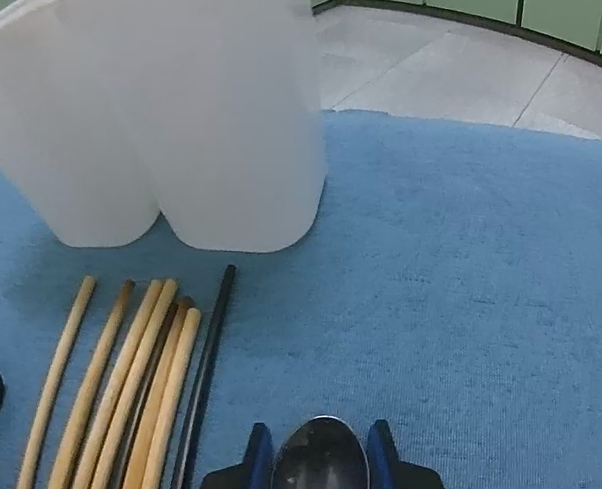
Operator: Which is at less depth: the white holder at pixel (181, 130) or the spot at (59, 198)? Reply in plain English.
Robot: Weighing the white holder at pixel (181, 130) against the spot at (59, 198) for camera distance, the nearer is the white holder at pixel (181, 130).
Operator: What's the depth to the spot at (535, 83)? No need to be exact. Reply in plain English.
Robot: Relative to the camera, the spot at (535, 83) sits at a depth of 1.24 metres.
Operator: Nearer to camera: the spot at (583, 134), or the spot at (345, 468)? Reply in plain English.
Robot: For the spot at (583, 134) versus the spot at (345, 468), closer to the camera is the spot at (345, 468).
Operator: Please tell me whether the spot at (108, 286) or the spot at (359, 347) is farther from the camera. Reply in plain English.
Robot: Of the spot at (108, 286) and the spot at (359, 347), the one sitting further away is the spot at (108, 286).
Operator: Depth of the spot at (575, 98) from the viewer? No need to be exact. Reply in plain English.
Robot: Measured from the camera, the spot at (575, 98) is 1.17 metres away.
